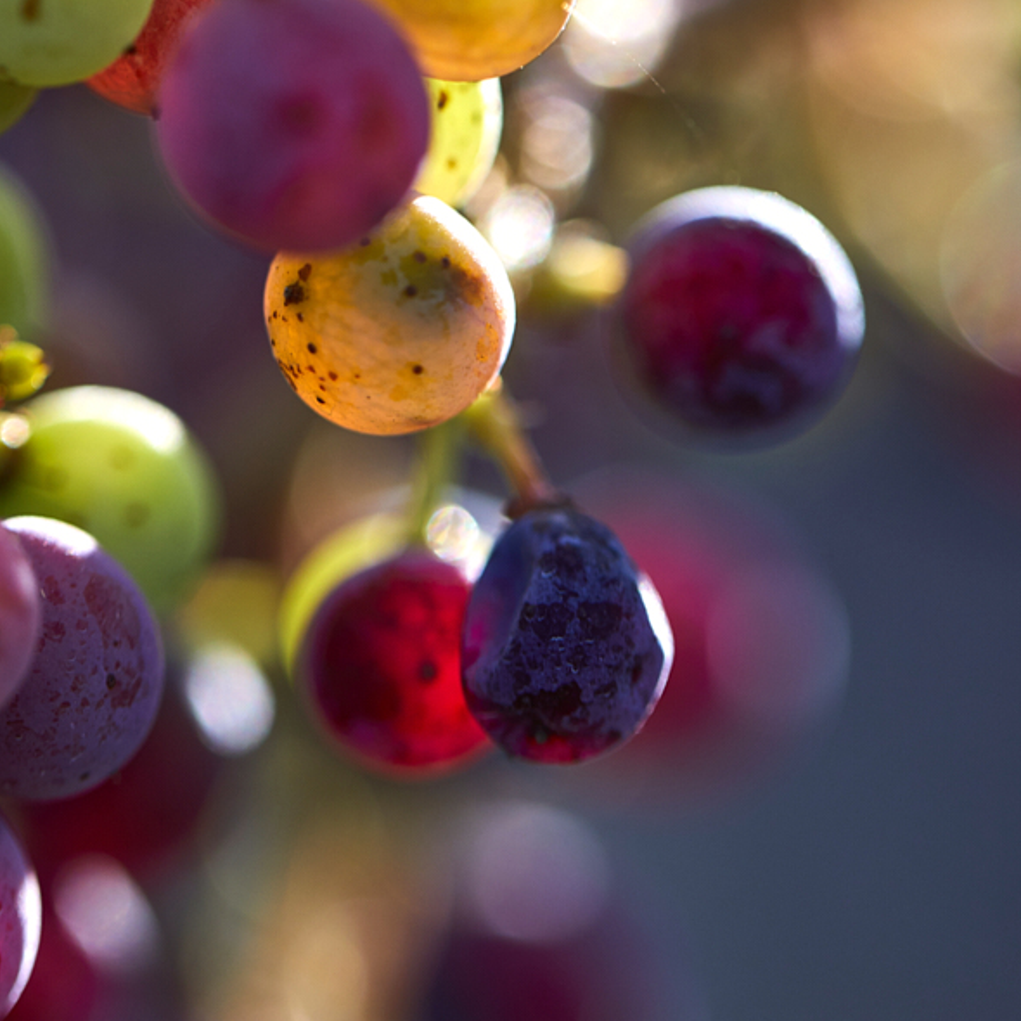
Prompt: I'd like the distance from the camera to the purple grape at (71, 675). Tell me briefly.
Response: I'd say 0.151m.

Prompt: the spot at (236, 77) or the spot at (601, 597) nearer to camera
Tell me briefly.
Response: The spot at (236, 77) is closer to the camera.

Prompt: What depth would a depth sensor at the camera report for the spot at (288, 94)? Tell me briefly.
Response: It's 0.129m away.

Prompt: Find the depth of the spot at (322, 175). Tell me briefly.
Response: Estimated at 0.130m.

Prompt: Between the spot at (288, 94) and the purple grape at (71, 675), what's the distance? Tell me briefly.
Response: Around 0.037m, point to point.

Prompt: The spot at (322, 175) is how far from the spot at (236, 77)? Tell me briefly.
Response: Looks like 0.006m.

